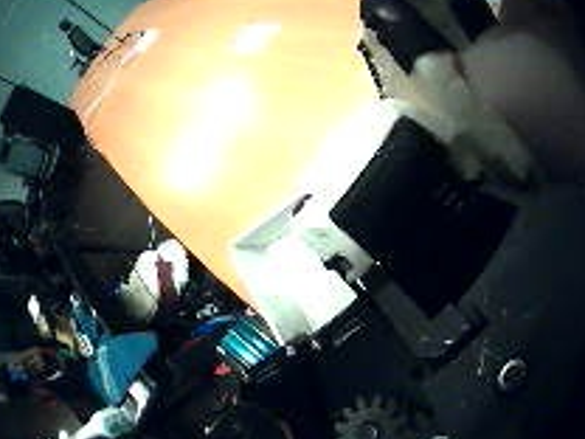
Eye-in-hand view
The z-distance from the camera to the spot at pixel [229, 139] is 0.526m.
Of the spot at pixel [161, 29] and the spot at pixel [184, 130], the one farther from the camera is the spot at pixel [161, 29].
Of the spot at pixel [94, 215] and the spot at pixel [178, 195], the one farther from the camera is the spot at pixel [94, 215].
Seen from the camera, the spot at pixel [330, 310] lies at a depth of 0.418m.
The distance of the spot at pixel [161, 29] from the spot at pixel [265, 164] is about 1.144m.
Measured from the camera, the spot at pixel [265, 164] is 0.494m away.
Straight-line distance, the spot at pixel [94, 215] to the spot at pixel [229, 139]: 2.410m.
